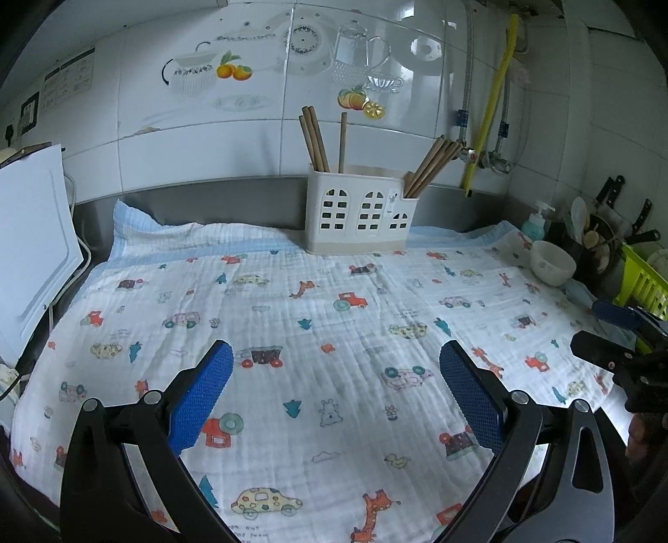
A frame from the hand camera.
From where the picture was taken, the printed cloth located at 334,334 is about 28.4 cm away.
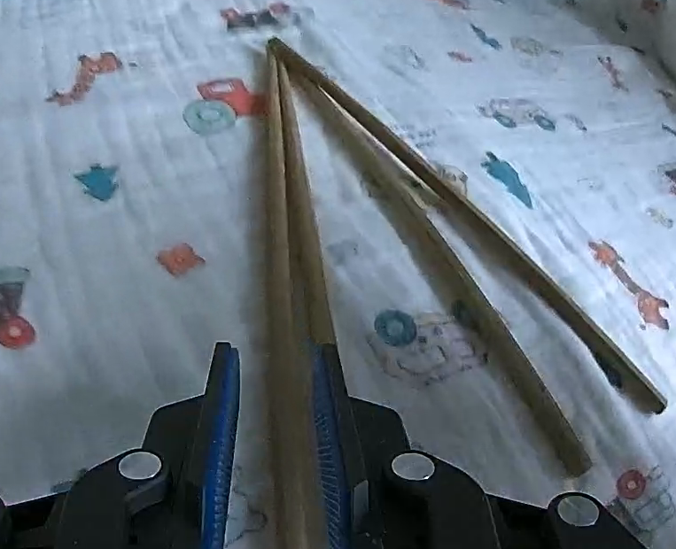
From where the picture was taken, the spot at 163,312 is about 15.4 cm away.
